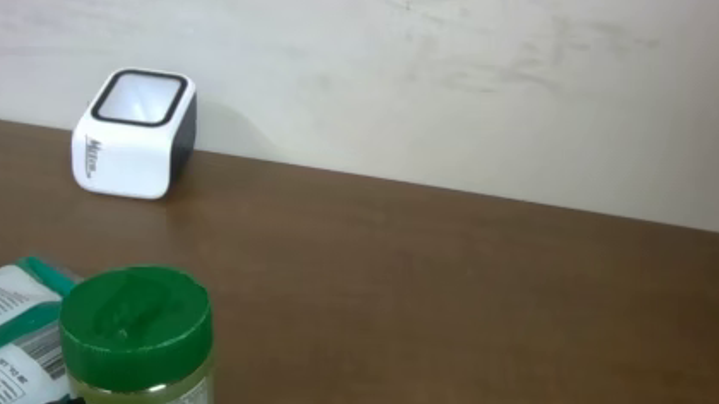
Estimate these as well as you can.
**Please report the distance between the lens and pixel (252, 213). Report lengths in meters. Digits only.**
0.526

**What's the as-the-crow-flies distance from pixel (300, 166) to pixel (252, 213) (meters)? Digits only.**
0.128

**Find which of pixel (639, 166) and pixel (93, 293) lies farther from the camera.**
pixel (639, 166)

**what is distance of pixel (151, 293) to the camera
Report lengths in meters. Digits only.**
0.261

**i need the depth for pixel (300, 166)
Report lengths in meters. Digits only.**
0.639

**Looking at this photo, what's the depth of pixel (189, 9) (meters)? Digits only.**
0.578

**How far do you reckon pixel (151, 293) is from pixel (189, 9) (meters)? Digits only.**
0.405

